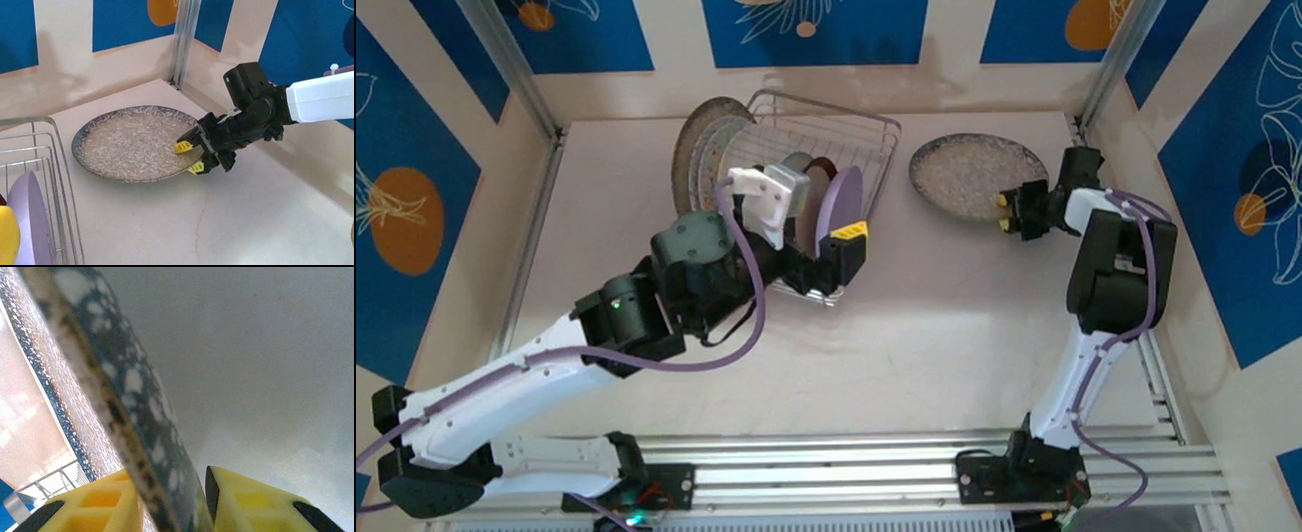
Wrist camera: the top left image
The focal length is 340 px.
How big is the gap between the gripper tips and the lilac plate seen at (x=34, y=226), in centimeters?
=> 28.5
